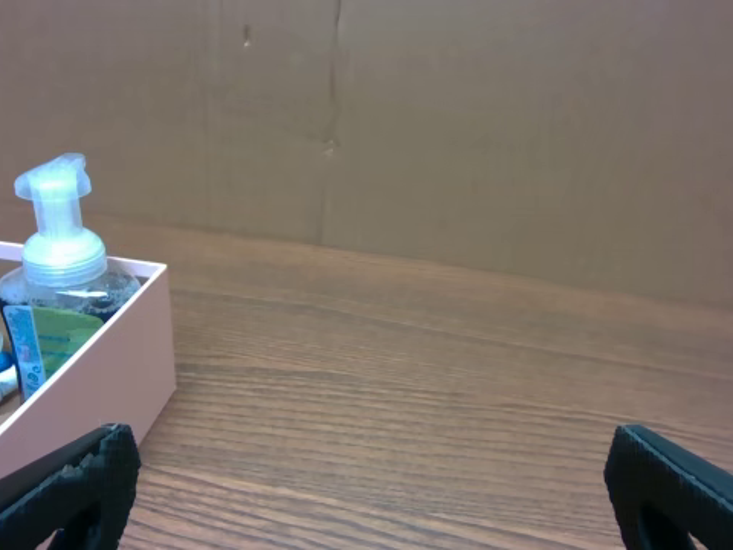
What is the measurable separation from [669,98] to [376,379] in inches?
16.90

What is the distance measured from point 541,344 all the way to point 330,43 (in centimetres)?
38.4

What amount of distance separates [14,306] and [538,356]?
0.412 meters

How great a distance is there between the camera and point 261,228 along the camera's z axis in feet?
2.091

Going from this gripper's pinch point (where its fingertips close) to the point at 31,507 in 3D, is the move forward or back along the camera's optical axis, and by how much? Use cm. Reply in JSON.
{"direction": "back", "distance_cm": 2.8}

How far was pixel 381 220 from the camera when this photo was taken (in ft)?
2.017

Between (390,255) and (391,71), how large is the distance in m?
0.220

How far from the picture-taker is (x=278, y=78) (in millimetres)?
553

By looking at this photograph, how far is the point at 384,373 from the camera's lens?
0.418 meters

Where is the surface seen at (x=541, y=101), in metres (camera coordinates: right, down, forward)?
(0.190, -0.188, 0.535)

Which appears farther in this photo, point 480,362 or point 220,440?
point 480,362

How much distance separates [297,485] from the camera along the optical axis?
0.307 m

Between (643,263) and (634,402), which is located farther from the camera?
(643,263)

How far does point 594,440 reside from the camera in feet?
1.221

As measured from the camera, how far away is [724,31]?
1.600ft

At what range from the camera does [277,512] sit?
11.37 inches

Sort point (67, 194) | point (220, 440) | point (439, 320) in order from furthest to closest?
point (439, 320), point (220, 440), point (67, 194)

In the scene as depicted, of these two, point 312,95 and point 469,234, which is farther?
point 469,234

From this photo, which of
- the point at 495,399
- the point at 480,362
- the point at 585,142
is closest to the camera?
the point at 495,399

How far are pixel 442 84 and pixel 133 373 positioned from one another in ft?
1.383

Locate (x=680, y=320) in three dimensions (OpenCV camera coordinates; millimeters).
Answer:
(362, 52, 569)

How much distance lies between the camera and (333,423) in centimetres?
35.8

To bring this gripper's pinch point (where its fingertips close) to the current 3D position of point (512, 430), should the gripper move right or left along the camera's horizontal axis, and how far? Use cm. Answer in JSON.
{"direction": "right", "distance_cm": 11.1}

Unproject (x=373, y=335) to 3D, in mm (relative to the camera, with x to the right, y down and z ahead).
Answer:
(7, 57, 466)

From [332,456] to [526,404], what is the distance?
0.169 m

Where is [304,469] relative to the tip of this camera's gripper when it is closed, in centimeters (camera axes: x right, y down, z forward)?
(-3.9, 9.1, 22.3)

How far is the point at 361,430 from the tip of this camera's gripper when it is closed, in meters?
0.272
